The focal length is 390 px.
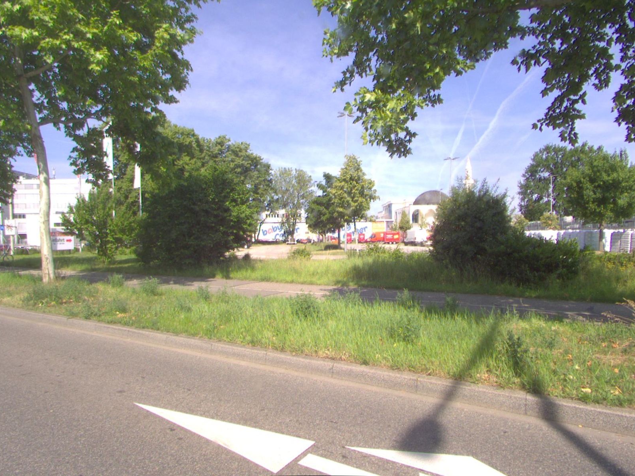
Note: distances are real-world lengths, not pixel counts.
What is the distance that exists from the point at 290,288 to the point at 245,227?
23.1 feet

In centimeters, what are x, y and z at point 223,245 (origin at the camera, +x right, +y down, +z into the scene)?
(-474, 36, 1960)

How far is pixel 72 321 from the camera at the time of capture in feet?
24.6

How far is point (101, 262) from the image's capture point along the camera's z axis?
2472cm

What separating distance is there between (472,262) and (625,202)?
66.8 feet

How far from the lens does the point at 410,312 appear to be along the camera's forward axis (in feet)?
22.2

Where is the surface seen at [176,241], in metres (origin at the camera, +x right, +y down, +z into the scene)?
(-6.99, 0.17, 19.35)

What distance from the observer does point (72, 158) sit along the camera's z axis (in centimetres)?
1576

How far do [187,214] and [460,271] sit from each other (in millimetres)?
12355

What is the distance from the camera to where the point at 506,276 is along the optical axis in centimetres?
1211

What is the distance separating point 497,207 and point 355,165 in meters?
11.7

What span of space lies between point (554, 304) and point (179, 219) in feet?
50.7

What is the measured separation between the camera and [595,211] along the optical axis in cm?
2805

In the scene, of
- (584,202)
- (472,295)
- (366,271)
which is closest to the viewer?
(472,295)

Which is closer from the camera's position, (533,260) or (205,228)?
(533,260)

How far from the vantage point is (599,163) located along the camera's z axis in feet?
88.7

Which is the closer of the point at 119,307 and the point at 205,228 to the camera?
the point at 119,307

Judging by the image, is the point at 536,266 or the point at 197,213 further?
the point at 197,213

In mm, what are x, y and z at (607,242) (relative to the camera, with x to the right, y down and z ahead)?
(23495, 344, 31698)

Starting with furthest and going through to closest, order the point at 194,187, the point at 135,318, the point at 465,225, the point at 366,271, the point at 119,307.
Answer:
the point at 194,187 → the point at 366,271 → the point at 465,225 → the point at 119,307 → the point at 135,318

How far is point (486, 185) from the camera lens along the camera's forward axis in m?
13.2

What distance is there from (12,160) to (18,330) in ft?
63.6

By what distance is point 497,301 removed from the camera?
32.4 ft
